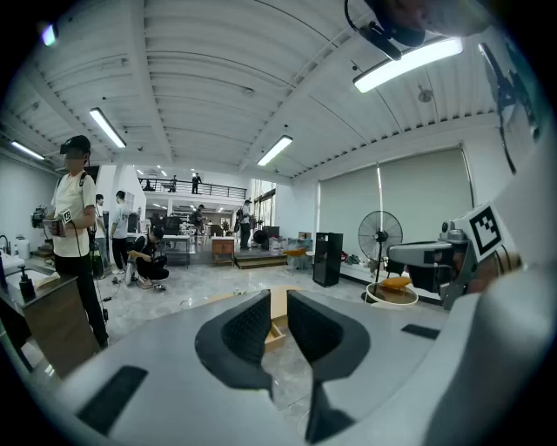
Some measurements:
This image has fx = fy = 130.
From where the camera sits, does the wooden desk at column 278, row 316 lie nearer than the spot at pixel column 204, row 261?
Yep.

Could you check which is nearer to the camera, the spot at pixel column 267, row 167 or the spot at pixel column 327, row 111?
The spot at pixel column 327, row 111.

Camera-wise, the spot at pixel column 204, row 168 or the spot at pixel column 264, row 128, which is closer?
The spot at pixel column 264, row 128.

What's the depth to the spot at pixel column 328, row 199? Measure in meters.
3.53 metres.

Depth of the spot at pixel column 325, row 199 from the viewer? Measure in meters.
3.61 metres.

